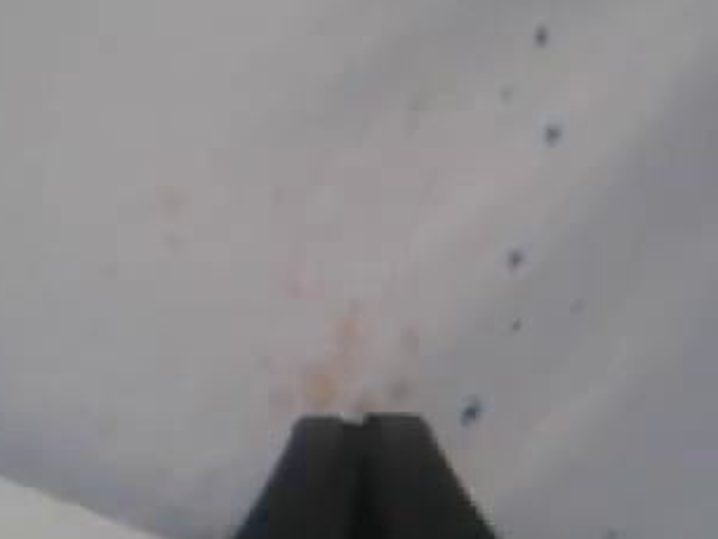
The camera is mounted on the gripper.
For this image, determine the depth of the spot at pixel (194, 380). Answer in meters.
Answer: That's 0.779 meters.
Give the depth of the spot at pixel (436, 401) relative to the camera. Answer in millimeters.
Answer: Roughly 778 millimeters from the viewpoint.
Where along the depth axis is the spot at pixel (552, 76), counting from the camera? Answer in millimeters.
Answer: I'd say 750 millimeters.
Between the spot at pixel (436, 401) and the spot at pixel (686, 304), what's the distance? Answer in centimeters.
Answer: ~17.4 centimeters
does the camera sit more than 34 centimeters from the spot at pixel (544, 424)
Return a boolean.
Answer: true
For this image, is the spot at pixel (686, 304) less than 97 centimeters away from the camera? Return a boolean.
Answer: true
